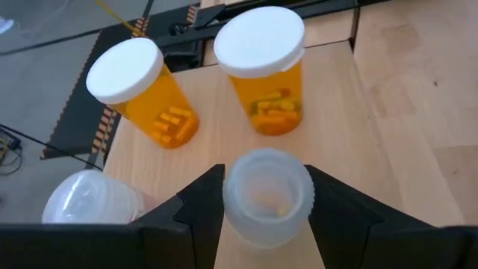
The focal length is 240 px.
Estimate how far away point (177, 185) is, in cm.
16.2
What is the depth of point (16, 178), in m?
1.631
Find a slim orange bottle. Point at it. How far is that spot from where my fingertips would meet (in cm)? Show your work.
Where the fingertips would meet: pixel (263, 179), depth ≈ 11.0 cm
Slim orange bottle: pixel (131, 84), depth ≈ 12.6 cm
Ahead = object depth − fingertip depth = 12.6 − 11.0 = 1.6 cm
Right of the fingertips ≈ -6.7 cm
Down from the fingertips ≈ -4.6 cm
Distance = √(ahead² + right² + down²) = √(1.6² + (-6.7)² + (-4.6)²) = 8.3 cm
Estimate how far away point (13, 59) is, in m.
2.520
